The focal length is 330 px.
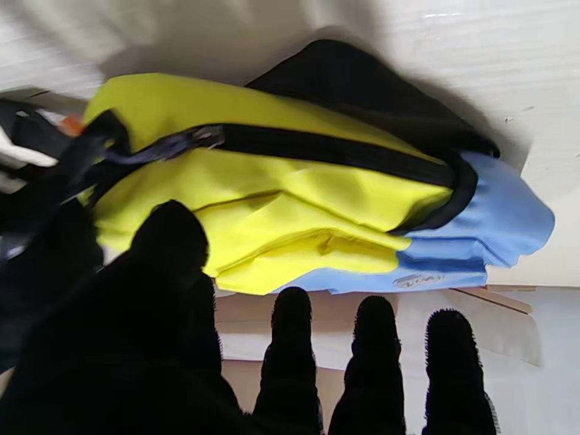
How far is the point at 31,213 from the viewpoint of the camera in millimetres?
121

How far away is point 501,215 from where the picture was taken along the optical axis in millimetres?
184

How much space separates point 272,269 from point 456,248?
13.4 centimetres

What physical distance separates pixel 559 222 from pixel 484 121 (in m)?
0.199

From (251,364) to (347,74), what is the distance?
28.39 inches

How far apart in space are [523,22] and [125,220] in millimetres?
197

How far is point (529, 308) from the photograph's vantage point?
61.4 centimetres

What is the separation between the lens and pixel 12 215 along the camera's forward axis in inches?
4.66

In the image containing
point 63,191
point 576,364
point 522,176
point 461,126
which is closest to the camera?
point 63,191

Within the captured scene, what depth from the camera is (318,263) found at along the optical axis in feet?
0.691

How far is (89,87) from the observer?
0.672 feet

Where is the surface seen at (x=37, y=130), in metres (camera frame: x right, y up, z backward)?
(-0.170, 0.058, -0.227)

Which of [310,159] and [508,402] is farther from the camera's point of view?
[508,402]

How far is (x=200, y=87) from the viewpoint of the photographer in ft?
0.504

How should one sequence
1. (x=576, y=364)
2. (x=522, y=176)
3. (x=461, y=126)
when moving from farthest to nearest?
1. (x=576, y=364)
2. (x=522, y=176)
3. (x=461, y=126)

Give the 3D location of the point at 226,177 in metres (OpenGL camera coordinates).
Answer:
(-0.028, 0.018, -0.149)

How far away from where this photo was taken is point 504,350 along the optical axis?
1.952ft

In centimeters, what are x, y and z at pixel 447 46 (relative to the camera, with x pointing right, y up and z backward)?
(7.2, 7.8, -15.0)

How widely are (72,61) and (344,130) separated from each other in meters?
0.155

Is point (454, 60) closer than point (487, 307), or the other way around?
point (454, 60)

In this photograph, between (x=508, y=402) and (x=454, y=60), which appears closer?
(x=454, y=60)

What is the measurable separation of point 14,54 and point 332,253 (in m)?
0.212

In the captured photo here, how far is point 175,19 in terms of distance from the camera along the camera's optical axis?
0.506 feet
